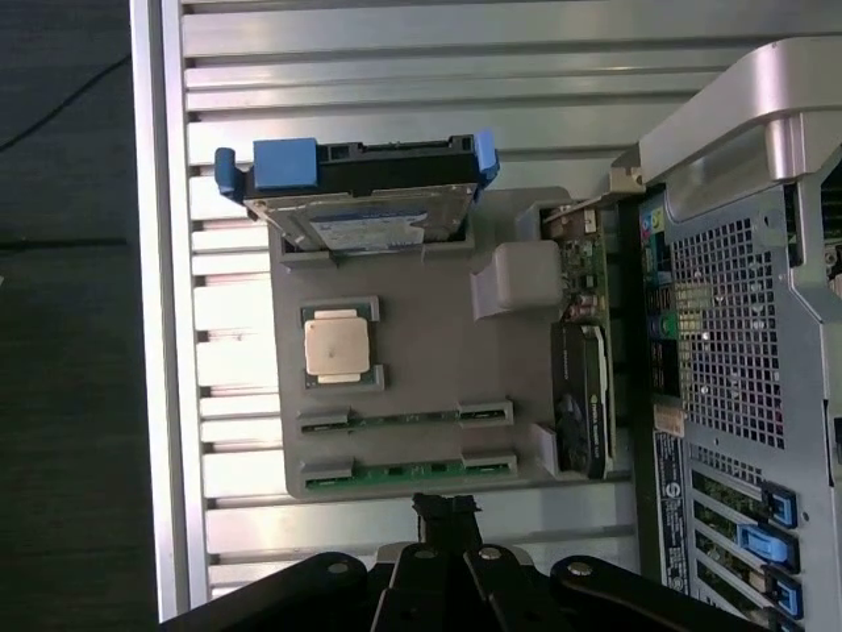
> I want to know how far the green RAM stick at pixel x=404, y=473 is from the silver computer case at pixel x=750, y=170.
About 26.4 cm
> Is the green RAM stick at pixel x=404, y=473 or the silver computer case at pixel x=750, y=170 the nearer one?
The silver computer case
